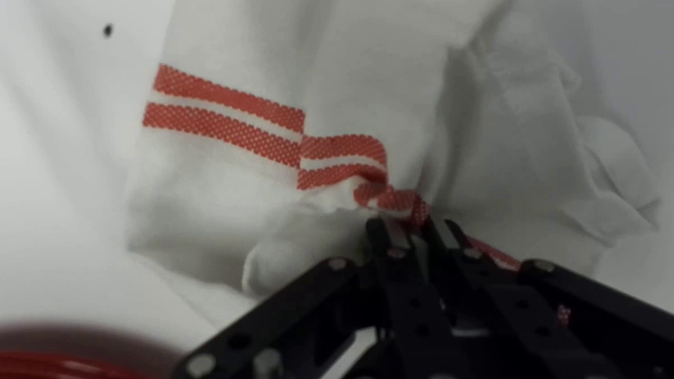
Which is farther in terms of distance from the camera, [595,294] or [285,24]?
[285,24]

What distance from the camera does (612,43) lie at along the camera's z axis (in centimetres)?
15.2

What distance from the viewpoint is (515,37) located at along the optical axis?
14.3 cm

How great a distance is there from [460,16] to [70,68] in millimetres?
140

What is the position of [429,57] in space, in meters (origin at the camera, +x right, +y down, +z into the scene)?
(0.032, -0.046, 0.143)

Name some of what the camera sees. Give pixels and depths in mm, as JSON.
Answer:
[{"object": "red-striped dish towel", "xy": [360, 93], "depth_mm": 145}]

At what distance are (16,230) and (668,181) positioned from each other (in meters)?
0.27

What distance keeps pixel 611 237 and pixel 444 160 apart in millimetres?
80

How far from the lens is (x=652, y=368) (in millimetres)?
99

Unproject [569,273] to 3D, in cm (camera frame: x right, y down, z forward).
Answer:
(6.8, 2.5, 12.3)

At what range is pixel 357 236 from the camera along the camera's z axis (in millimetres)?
155

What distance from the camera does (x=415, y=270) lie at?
0.12 meters

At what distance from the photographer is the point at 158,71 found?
0.470 feet

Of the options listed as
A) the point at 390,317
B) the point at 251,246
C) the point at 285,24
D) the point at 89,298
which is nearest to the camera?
the point at 390,317

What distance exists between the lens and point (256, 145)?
0.496 ft

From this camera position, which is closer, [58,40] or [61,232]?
[58,40]

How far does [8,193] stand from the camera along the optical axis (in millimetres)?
168

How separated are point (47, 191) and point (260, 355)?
136mm
